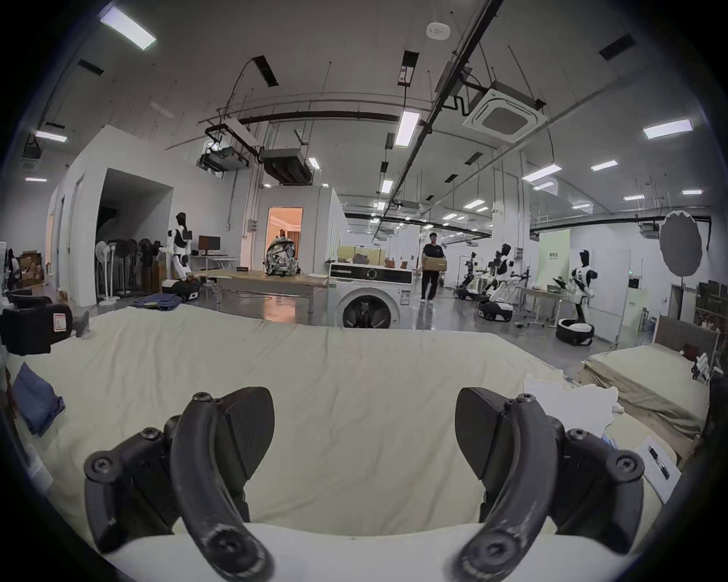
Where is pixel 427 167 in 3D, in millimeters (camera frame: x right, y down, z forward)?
(2609, -5081, 7671)

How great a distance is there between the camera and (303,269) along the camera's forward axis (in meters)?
6.33

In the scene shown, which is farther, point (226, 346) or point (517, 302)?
point (517, 302)

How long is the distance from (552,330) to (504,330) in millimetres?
1273

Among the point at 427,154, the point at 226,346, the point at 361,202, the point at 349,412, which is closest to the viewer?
the point at 349,412

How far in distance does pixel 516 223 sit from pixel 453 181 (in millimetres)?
3776

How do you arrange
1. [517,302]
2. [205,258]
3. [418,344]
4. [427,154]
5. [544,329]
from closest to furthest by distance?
[418,344] < [544,329] < [205,258] < [517,302] < [427,154]

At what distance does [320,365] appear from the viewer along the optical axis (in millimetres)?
593

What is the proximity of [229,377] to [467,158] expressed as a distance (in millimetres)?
8960

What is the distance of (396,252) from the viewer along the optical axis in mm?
7652

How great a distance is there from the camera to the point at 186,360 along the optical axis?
1.516ft

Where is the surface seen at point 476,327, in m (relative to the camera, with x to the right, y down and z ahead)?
(1.954, 0.628, 3.405)

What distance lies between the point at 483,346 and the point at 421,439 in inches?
24.74

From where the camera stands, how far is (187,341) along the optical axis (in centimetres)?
56.5

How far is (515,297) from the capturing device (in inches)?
200.94

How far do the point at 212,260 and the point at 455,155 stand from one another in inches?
335.64

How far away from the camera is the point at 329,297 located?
149.5cm

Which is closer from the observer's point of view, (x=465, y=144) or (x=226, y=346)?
(x=226, y=346)

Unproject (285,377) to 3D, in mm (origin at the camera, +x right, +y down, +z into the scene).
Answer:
(-202, 223, 502)

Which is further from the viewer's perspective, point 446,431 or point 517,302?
point 517,302

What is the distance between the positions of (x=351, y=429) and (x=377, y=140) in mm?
8104

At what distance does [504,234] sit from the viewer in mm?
5500

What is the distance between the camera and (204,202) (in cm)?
443.4
